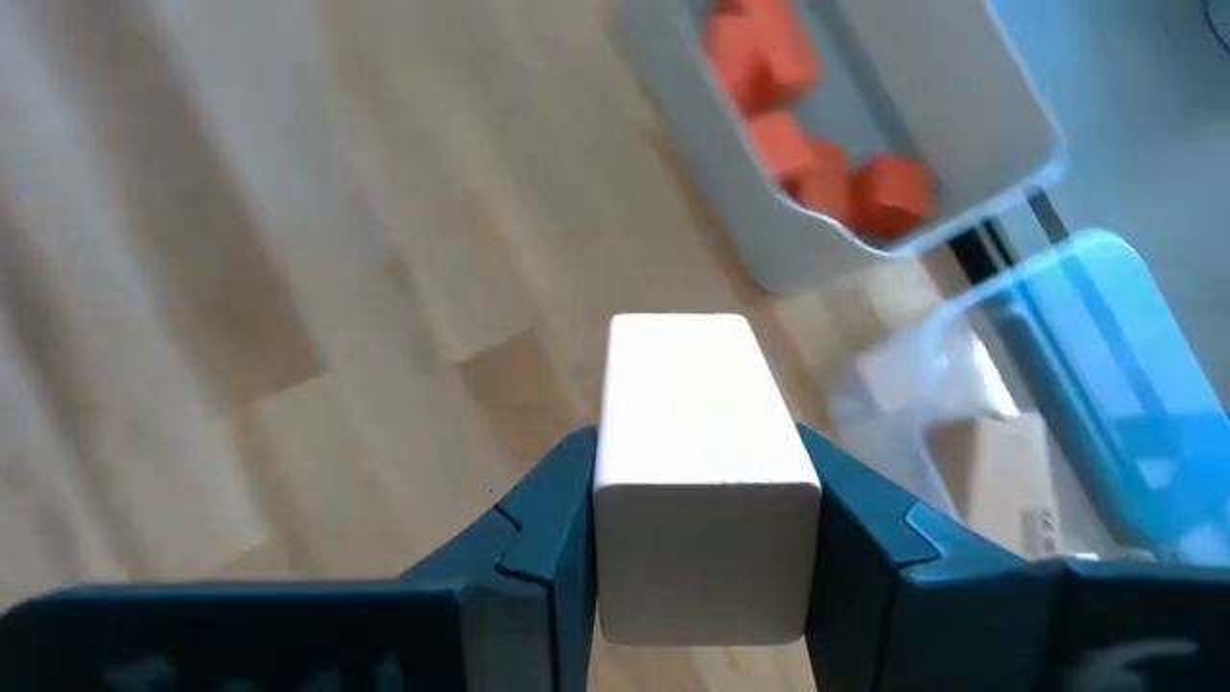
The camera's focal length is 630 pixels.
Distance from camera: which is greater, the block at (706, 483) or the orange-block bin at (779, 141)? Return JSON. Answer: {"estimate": "orange-block bin"}
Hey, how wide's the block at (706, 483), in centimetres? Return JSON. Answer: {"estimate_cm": 2.9}
